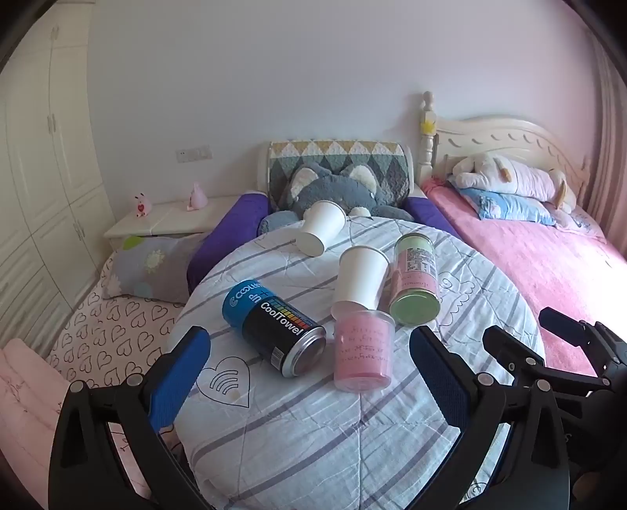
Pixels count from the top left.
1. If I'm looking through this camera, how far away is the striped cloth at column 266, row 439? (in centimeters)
17.6cm
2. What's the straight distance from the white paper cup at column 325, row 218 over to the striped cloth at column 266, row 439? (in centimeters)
34.4cm
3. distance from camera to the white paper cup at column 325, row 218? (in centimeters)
41.5cm
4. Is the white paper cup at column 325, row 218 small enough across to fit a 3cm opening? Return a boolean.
false
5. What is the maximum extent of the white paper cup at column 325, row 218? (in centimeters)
10.8cm
